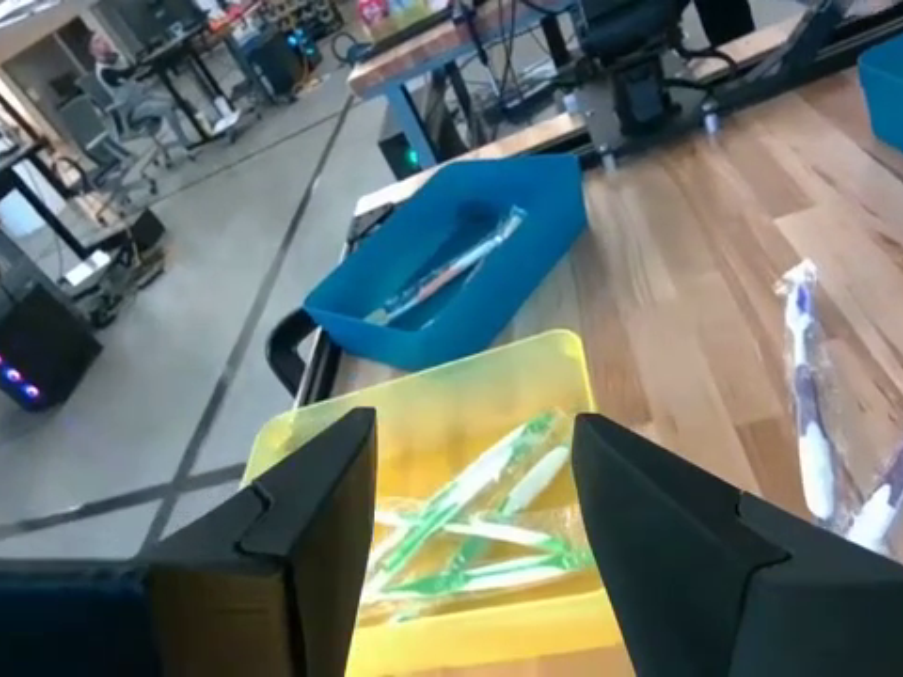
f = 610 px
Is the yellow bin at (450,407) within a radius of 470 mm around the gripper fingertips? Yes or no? yes
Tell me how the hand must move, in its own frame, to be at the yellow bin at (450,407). right by 9 mm, down by 144 mm, forward by 315 mm
